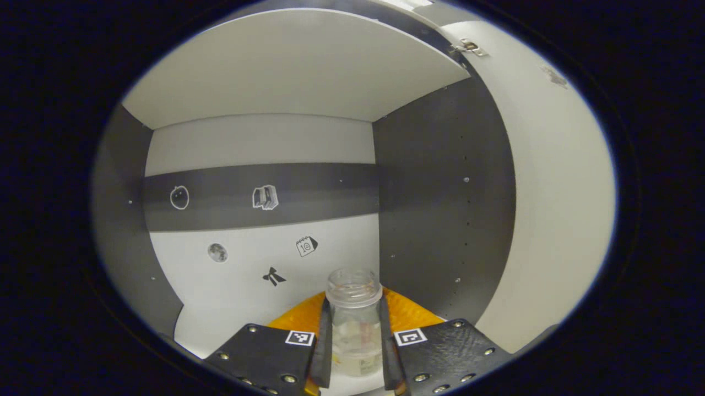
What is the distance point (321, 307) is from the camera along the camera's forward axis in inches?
4.14

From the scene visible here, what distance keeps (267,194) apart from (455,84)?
37.5 cm

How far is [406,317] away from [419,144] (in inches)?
10.77

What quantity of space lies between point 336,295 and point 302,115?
1.167 feet

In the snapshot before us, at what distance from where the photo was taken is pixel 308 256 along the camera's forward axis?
0.32 meters

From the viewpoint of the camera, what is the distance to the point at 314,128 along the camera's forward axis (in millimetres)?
325

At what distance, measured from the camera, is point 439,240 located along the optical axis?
0.25 m

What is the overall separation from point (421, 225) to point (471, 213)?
102 mm

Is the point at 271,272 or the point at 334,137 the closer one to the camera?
the point at 271,272

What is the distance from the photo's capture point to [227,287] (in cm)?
24.4

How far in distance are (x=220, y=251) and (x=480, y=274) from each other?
0.42 meters

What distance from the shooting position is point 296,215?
0.31m

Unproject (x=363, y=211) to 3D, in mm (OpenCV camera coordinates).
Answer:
(26, 26, 377)

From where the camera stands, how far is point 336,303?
0.10 m

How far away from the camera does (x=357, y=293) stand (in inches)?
4.35

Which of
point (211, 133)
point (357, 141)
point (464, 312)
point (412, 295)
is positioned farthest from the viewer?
point (357, 141)

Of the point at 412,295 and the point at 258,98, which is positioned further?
the point at 412,295

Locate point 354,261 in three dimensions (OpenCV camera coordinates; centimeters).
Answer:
(0.7, 15.4, 37.1)

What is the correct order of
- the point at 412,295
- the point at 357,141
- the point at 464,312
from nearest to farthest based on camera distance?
the point at 464,312 → the point at 412,295 → the point at 357,141

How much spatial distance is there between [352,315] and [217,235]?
28.5 cm

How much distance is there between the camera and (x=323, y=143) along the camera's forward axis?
33.5cm

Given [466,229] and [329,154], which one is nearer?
[466,229]

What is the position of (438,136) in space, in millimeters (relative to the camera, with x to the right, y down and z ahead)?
(131, -111, 228)
